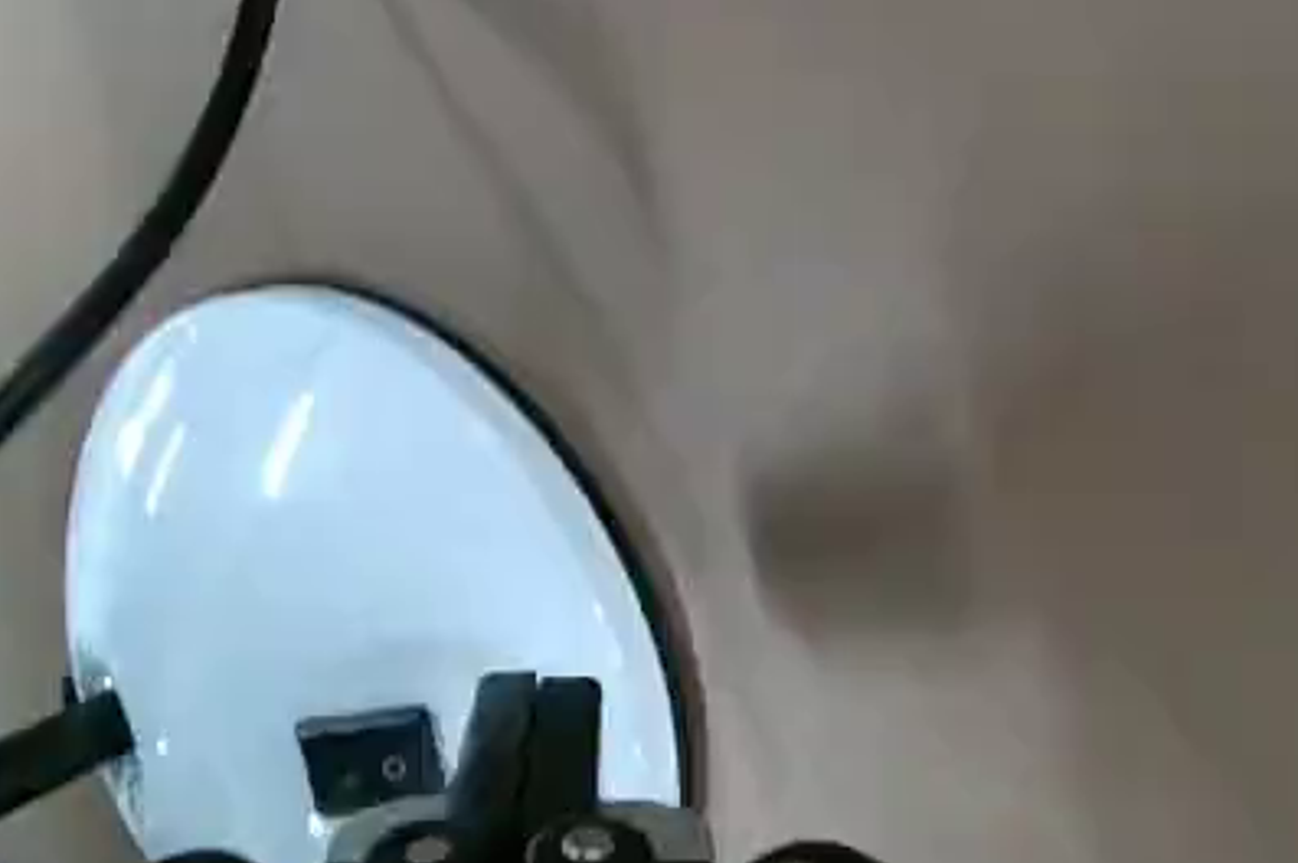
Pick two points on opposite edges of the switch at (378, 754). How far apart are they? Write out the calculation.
Actual size ≈ 2.0 cm
Edges: (308, 772), (435, 740)
Apparent size = √((435 - 308)² + (772 - 740)²) = 131 px
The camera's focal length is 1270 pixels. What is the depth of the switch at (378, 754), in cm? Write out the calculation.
Distance = focal length · actual size / apparent size = 1270 · 2.0 / 131 = 19.4 cm
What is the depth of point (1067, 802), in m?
0.16
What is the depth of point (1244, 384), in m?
0.14
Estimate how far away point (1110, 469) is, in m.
0.15
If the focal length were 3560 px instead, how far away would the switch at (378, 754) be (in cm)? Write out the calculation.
Distance = focal length · actual size / apparent size = 3560 · 2.0 / 131 = 54.4 cm
